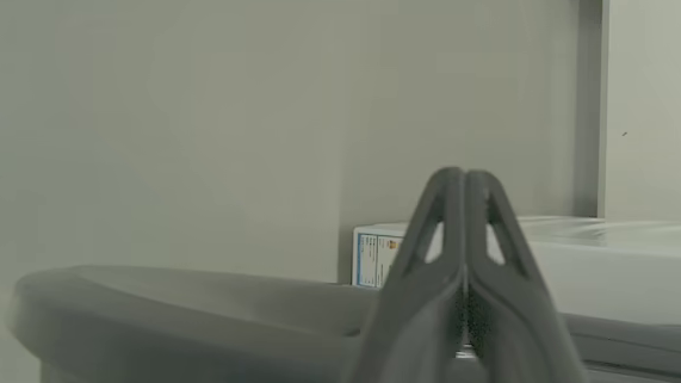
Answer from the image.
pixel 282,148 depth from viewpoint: 634 mm.
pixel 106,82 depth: 520 mm.
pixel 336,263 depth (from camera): 686 mm.
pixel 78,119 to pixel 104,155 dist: 34 mm.
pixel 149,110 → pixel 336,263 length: 261 mm.
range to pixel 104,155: 521 mm.
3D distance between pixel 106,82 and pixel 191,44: 84 mm.
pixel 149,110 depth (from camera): 544 mm.
